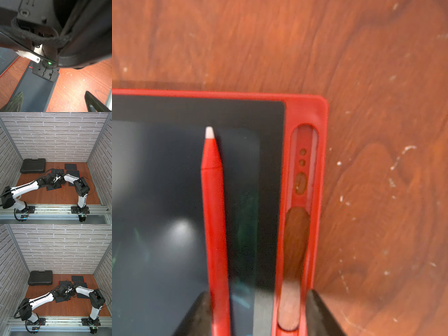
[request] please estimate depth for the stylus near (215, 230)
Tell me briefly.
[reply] It's 3.6 inches away.
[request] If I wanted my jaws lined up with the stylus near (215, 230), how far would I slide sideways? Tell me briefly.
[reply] Roughly 0.8 inches left.
